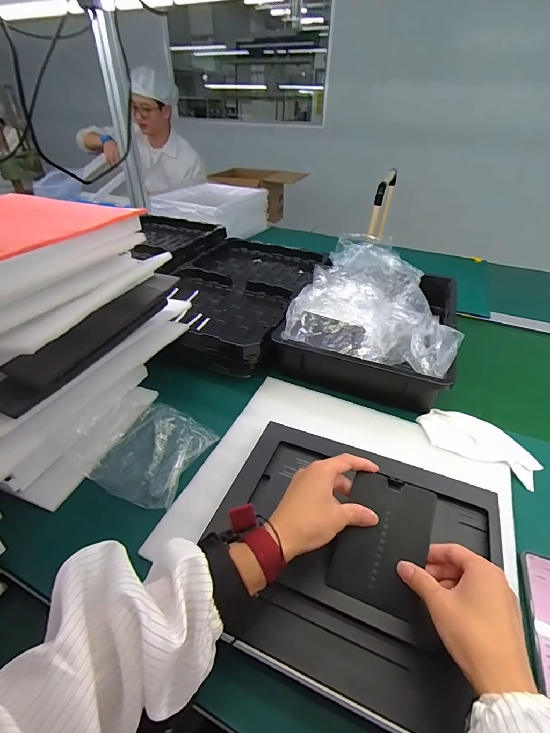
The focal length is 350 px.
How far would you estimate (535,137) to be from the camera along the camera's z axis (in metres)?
1.923

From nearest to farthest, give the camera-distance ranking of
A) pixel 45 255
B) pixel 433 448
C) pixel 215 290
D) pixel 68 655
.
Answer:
1. pixel 68 655
2. pixel 45 255
3. pixel 433 448
4. pixel 215 290

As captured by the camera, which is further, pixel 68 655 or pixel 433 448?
pixel 433 448

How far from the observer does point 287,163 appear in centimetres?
223.5

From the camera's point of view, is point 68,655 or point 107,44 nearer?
point 68,655

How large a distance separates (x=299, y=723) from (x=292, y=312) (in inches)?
20.54

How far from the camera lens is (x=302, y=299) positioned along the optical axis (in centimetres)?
63.2

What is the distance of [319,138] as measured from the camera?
7.039 ft

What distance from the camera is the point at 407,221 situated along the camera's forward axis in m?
2.270

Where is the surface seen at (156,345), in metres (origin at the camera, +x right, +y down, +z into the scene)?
(-0.178, -0.031, 0.527)

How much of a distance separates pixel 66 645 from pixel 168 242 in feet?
2.963

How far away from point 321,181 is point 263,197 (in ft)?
4.026

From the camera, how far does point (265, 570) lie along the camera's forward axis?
281mm

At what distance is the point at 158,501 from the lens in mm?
430

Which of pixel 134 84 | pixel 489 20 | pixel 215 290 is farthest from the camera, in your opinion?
pixel 489 20

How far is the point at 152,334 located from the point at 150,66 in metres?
1.556

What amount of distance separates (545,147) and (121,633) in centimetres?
269.4

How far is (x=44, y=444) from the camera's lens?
40.7cm

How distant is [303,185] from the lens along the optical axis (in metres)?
2.277

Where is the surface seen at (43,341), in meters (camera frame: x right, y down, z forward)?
(-0.223, -0.024, 0.338)

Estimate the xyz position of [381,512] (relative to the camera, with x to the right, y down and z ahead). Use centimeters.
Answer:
(11.0, 15.1, 36.2)

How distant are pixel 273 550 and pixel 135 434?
0.292 m

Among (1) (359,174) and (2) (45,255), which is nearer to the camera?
(2) (45,255)
